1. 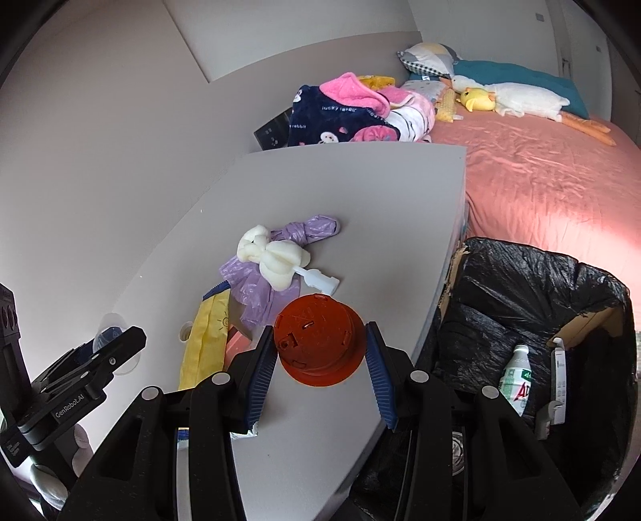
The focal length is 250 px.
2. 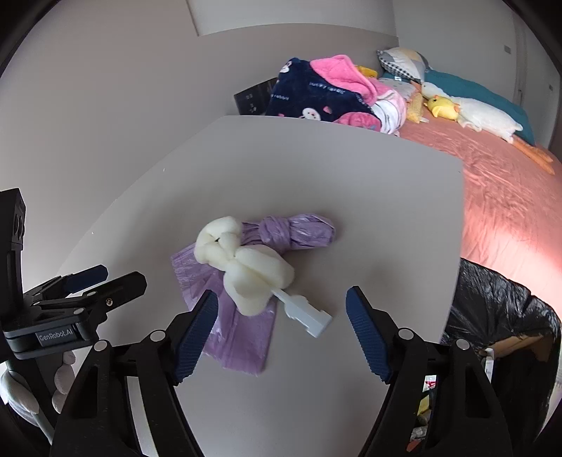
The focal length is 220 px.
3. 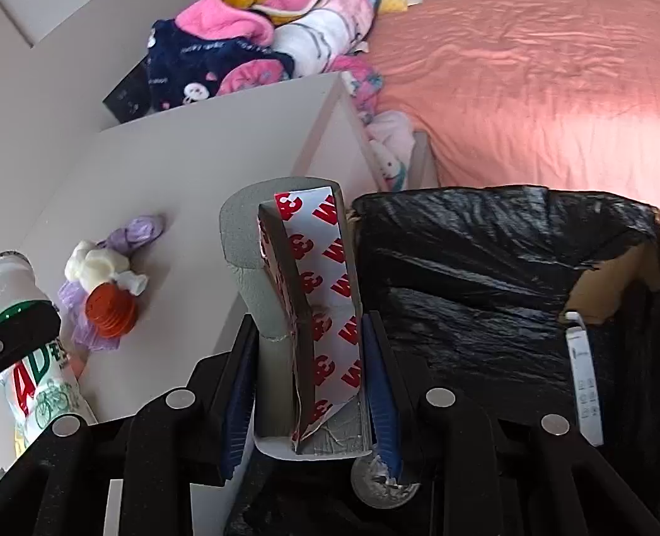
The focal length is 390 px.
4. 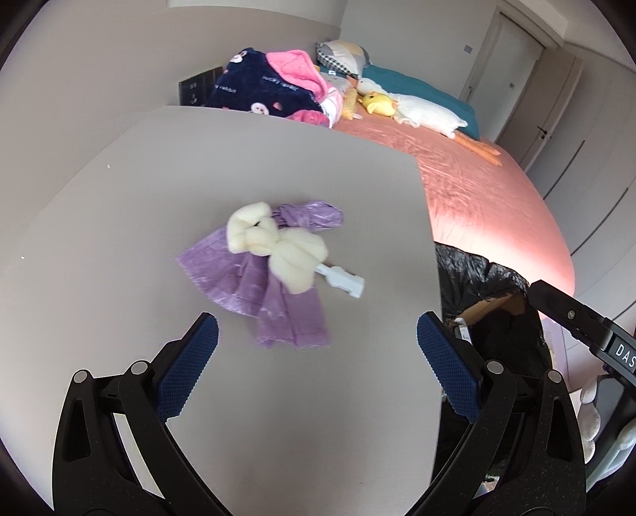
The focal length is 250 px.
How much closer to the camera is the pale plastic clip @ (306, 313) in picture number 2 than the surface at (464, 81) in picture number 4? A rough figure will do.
185cm.
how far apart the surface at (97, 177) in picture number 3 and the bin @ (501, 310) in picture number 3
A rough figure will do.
58cm.
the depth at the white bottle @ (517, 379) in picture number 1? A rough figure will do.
28cm.
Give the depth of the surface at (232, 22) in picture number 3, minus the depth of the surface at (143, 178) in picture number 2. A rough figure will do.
21cm.
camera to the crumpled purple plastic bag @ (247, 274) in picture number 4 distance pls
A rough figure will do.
17cm.
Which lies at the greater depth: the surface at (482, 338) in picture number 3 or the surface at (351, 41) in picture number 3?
The surface at (351, 41) in picture number 3.
